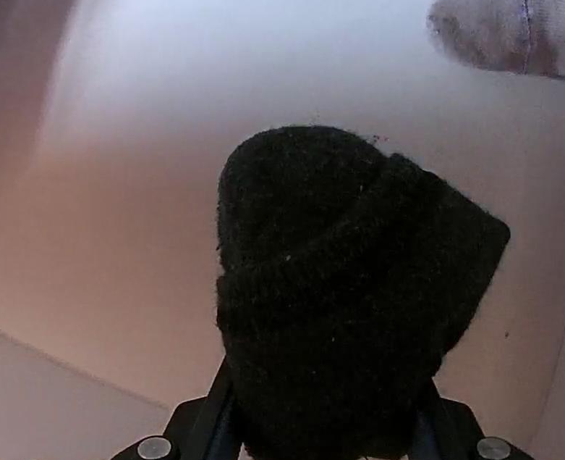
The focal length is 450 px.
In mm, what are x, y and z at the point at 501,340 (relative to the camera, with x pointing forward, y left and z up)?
(169, -92, -47)

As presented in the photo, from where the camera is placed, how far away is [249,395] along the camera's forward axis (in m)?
0.09

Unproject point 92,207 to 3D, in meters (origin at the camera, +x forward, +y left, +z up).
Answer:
(0.232, 0.105, 0.013)

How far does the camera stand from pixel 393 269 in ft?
0.28

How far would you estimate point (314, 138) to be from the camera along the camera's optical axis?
0.10 meters

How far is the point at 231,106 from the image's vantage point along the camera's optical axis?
0.674 feet

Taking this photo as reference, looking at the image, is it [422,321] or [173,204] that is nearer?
[422,321]

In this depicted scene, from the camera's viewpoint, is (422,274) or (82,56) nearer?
(422,274)

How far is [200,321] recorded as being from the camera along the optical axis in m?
0.21

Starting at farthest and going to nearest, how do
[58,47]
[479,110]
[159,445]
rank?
1. [58,47]
2. [479,110]
3. [159,445]

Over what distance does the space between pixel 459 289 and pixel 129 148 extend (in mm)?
188

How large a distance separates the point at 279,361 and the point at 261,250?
0.02 meters

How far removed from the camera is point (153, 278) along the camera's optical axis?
0.723 ft

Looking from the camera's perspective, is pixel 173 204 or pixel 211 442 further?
pixel 173 204

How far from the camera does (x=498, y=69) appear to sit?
6.60 inches

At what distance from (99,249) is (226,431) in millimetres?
172

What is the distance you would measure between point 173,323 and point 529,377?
17.0 cm

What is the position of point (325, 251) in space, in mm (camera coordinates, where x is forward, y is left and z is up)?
(86, -8, -4)

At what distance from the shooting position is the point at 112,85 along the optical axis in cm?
22.6

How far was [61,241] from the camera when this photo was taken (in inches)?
9.47

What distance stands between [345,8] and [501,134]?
92 millimetres

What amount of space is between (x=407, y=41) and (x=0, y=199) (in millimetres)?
265

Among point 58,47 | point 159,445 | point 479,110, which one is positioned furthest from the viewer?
point 58,47
